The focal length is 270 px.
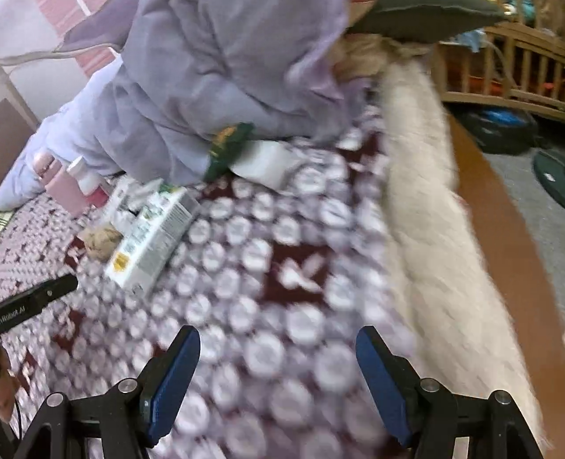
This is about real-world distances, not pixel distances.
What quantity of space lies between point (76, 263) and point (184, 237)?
0.801ft

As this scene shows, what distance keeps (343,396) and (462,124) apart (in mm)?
1044

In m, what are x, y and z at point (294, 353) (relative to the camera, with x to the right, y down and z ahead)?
(0.008, 0.078, 0.159)

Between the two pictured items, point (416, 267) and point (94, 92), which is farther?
point (94, 92)

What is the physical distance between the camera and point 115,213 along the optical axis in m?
0.315

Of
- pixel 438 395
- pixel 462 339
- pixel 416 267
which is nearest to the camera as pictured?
pixel 438 395

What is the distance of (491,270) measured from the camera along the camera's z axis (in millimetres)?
149

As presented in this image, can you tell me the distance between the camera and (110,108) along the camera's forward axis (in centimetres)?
29.6

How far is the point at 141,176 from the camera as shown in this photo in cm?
34.1

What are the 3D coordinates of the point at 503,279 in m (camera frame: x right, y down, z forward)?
(0.155, 0.029, 0.142)

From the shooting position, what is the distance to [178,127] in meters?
0.286

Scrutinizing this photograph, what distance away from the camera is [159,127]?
0.932 feet

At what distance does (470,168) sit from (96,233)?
0.441 m

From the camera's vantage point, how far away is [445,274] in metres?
0.137

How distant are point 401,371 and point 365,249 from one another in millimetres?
113

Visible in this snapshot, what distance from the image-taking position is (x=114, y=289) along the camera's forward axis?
0.886 feet

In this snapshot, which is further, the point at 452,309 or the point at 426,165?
the point at 426,165

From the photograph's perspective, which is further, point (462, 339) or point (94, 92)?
point (94, 92)

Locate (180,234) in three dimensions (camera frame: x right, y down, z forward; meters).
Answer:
(-0.106, 0.003, 0.269)

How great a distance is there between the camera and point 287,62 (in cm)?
21.5

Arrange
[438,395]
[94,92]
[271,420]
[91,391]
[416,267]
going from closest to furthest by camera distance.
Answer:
[438,395] → [271,420] → [416,267] → [91,391] → [94,92]

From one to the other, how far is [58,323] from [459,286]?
44.2 centimetres

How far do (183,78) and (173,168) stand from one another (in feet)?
0.406
